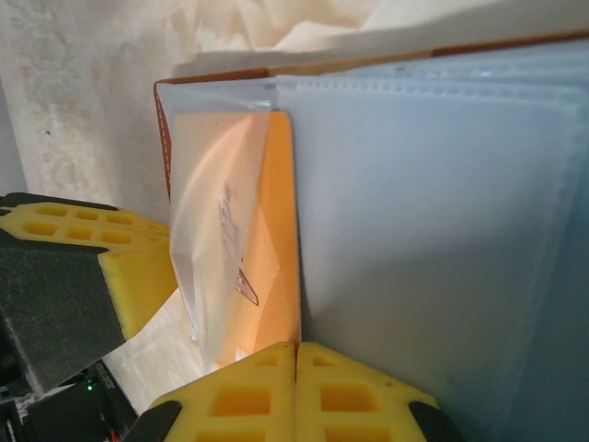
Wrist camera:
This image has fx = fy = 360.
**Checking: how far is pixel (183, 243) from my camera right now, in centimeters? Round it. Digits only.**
12

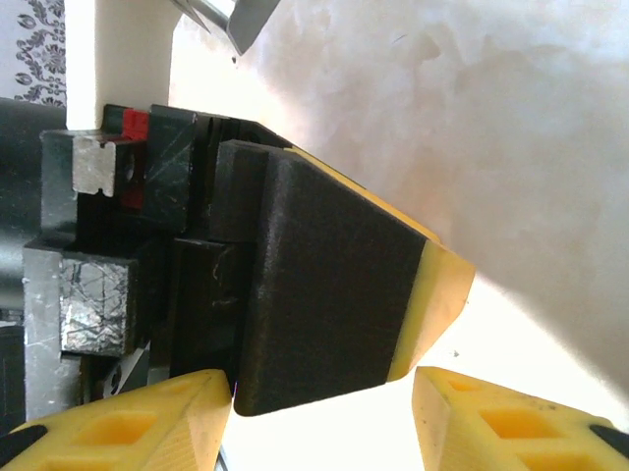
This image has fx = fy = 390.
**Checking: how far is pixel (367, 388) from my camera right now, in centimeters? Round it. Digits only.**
9

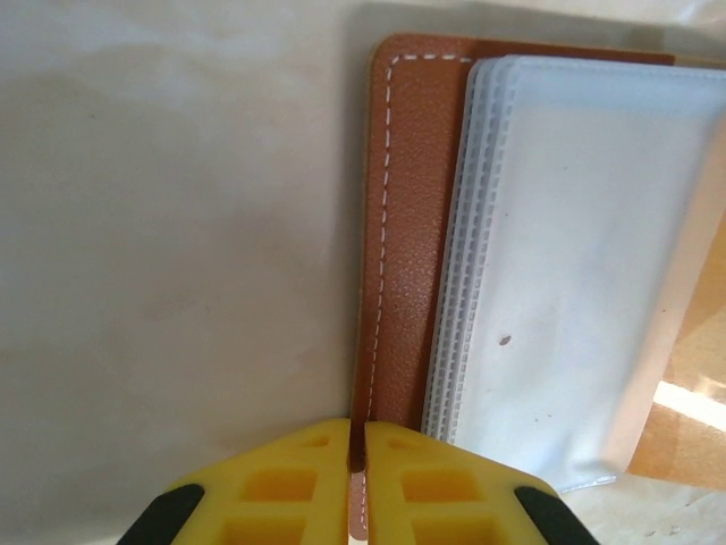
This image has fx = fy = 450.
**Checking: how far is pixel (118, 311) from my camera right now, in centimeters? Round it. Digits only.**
7

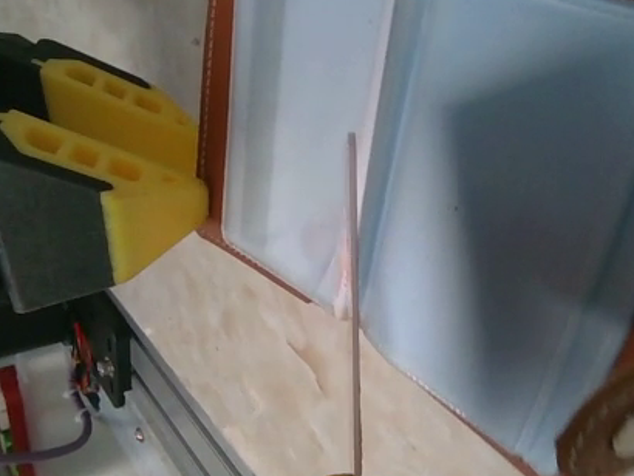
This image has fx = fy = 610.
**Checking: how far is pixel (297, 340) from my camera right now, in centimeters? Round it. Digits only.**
22

